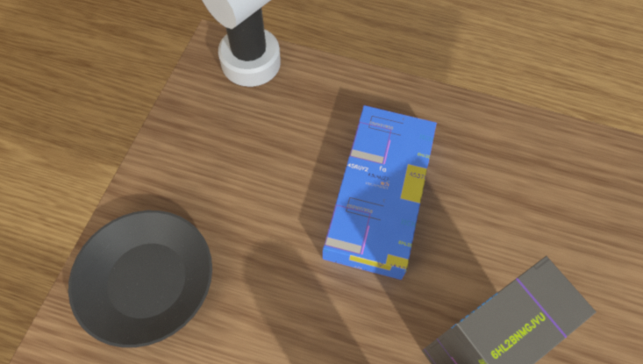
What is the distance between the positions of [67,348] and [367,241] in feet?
1.10

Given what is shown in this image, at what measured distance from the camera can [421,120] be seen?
63.1 cm

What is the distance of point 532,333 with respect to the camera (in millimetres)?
408

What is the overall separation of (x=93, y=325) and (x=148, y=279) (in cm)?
7.1

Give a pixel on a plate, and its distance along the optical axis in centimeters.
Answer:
(139, 279), 57.5 centimeters

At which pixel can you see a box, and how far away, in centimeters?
(510, 331), 40.9 centimeters

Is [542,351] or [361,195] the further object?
[361,195]

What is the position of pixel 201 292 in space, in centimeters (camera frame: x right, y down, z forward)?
(-12.8, 11.8, 55.3)

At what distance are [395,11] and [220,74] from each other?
1.35 metres

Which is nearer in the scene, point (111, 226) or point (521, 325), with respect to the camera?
point (521, 325)

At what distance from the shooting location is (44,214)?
60.11 inches

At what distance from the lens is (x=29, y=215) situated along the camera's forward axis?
5.003 feet

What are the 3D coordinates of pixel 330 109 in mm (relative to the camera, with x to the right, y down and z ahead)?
(12, -97, 682)

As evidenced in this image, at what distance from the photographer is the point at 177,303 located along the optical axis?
0.56m

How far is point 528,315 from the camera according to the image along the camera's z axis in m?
0.41

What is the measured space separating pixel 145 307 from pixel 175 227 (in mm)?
92

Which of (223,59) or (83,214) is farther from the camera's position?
(83,214)

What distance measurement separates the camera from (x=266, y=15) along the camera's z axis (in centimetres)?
187.9

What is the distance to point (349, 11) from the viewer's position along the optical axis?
1.89 m
